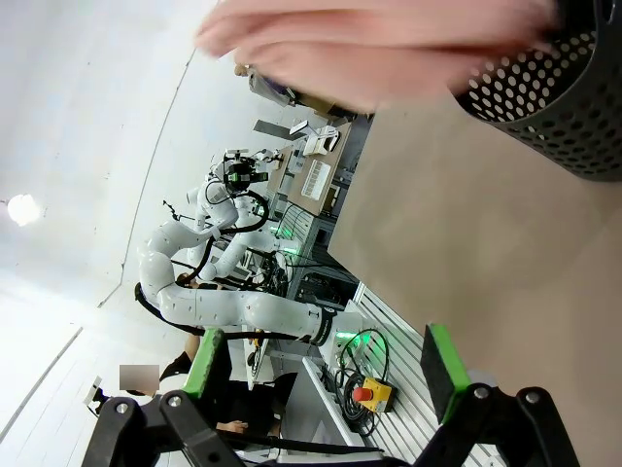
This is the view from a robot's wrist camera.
depth order the point at (91, 20) vs the basket @ (553, 106) - farther = The point at (91, 20)
depth to the point at (573, 125) = 0.24m
depth separation the point at (492, 258) to the point at (327, 194) = 1.72m
the point at (67, 101) z distance from camera = 2.92m
straight-line distance the basket @ (553, 106) to the point at (91, 20) = 4.21m
the point at (186, 105) or the point at (332, 128) farther away = The point at (186, 105)
